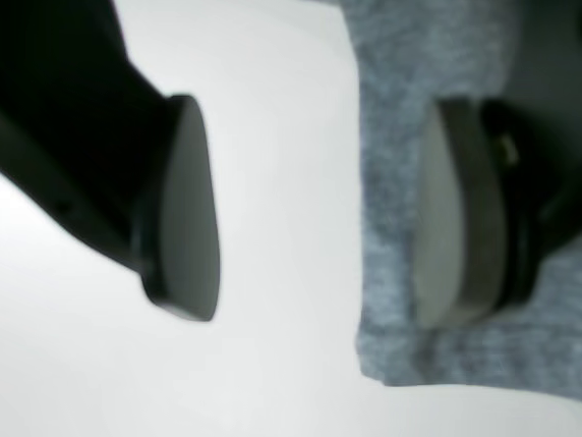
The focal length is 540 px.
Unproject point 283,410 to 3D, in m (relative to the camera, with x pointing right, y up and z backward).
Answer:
(-0.003, -0.067, -0.188)

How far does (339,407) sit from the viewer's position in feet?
0.602

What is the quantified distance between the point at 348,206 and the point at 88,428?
0.417 feet

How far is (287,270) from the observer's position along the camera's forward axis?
7.13 inches

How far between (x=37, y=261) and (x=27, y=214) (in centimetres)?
1.7

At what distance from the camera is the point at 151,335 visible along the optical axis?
195mm

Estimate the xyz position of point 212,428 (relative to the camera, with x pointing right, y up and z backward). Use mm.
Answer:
(-28, -75, -194)

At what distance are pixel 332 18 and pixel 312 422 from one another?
0.436ft

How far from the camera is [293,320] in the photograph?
0.601 ft

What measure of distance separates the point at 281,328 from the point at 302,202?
0.044 meters

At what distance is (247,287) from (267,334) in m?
0.018

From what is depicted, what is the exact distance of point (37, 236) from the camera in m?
0.199

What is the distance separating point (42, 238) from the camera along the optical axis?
199mm

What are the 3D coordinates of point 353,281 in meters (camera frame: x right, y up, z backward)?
(0.021, -0.021, -0.177)

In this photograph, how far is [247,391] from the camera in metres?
0.190

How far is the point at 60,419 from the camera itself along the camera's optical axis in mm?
206

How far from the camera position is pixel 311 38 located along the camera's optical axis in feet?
0.556
